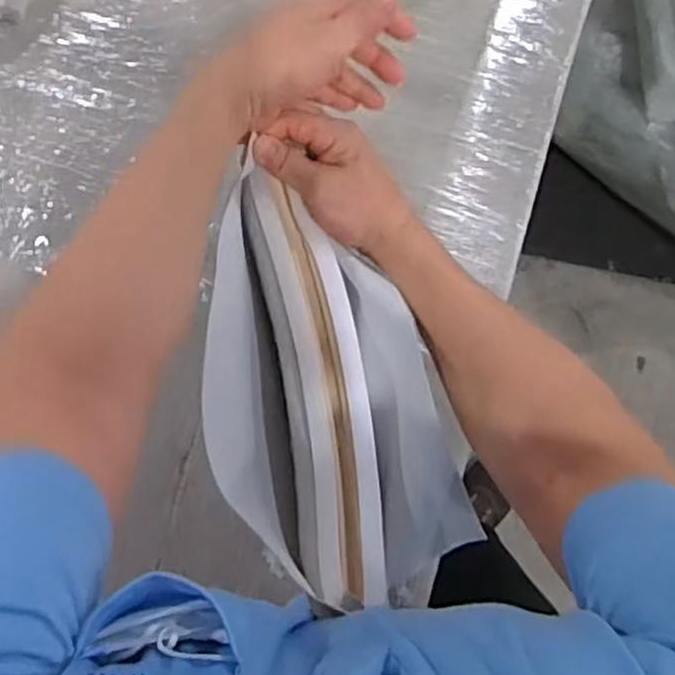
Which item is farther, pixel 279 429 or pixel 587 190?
pixel 587 190

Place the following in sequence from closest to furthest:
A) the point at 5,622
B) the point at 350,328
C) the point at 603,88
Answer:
the point at 5,622 → the point at 350,328 → the point at 603,88

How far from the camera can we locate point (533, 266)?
1523 mm

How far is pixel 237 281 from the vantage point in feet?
1.754

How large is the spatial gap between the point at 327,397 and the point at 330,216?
0.134 m

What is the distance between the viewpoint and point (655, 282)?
4.898ft

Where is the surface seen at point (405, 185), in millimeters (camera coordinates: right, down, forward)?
(74, -166, 778)

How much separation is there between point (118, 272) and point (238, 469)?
0.180 meters

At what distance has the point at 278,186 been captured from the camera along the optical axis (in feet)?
1.755

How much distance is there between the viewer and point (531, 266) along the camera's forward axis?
152.2 centimetres

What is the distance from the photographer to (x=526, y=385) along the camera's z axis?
1.548 ft

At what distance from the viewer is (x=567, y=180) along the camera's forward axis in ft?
4.869

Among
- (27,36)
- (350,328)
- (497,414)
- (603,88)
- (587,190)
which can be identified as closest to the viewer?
(497,414)

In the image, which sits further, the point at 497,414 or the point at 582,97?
the point at 582,97

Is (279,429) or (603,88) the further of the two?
(603,88)

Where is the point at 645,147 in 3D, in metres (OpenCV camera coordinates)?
(0.552, -0.341, 1.297)

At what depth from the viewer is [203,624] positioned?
334 mm

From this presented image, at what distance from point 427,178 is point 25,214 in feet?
1.460

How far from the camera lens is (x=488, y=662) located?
0.297m

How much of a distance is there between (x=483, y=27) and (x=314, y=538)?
577 mm

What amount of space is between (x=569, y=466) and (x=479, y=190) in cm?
38.9

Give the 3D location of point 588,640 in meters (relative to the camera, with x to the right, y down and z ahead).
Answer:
(0.105, 0.127, 0.301)

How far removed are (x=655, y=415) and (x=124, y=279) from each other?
1311 mm
